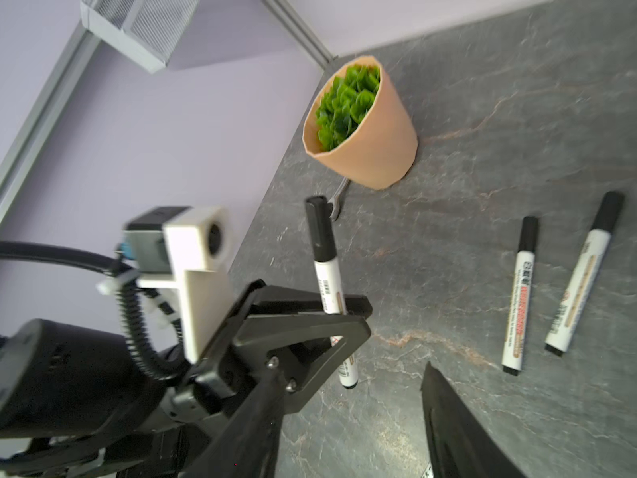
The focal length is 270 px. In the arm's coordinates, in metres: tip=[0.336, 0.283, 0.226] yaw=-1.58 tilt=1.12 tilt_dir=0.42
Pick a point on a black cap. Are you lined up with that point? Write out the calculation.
Black cap: pixel (612, 202)
Where the gripper would land if lowered straight down: (504, 383)
Gap right in the image ≈ 0.118 m
Gap up in the image ≈ 0.125 m
Image right, in the arm's axes = (cos(yaw), sin(yaw)) = (cos(-1.58), sin(-1.58)) = (-0.009, -1.000)
Image up, in the arm's axes = (-sin(yaw), cos(yaw)) = (1.000, -0.009)
Move = gap right × image right + gap up × image up = 0.118 × (-0.009, -1.000) + 0.125 × (1.000, -0.009) = (0.124, -0.119) m
New position = tip + move = (0.336, 0.283) + (0.124, -0.119) = (0.460, 0.164) m
Distance to move = √(0.124² + (-0.119)²) = 0.172 m
Lined up (within 0.02 m)? 0.172 ≥ 0.02, so no
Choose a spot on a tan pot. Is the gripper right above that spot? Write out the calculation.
Tan pot: pixel (373, 158)
Where the gripper would land if lowered straight down: (504, 383)
Gap right in the image ≈ -0.076 m
Gap up in the image ≈ 0.237 m
Image right, in the arm's axes = (cos(yaw), sin(yaw)) = (cos(-1.58), sin(-1.58)) = (-0.009, -1.000)
Image up, in the arm's axes = (-sin(yaw), cos(yaw)) = (1.000, -0.009)
Move = gap right × image right + gap up × image up = -0.076 × (-0.009, -1.000) + 0.237 × (1.000, -0.009) = (0.238, 0.074) m
New position = tip + move = (0.336, 0.283) + (0.238, 0.074) = (0.574, 0.357) m
Distance to move = √(0.238² + 0.074²) = 0.249 m
Lined up (within 0.02 m)? 0.249 ≥ 0.02, so no
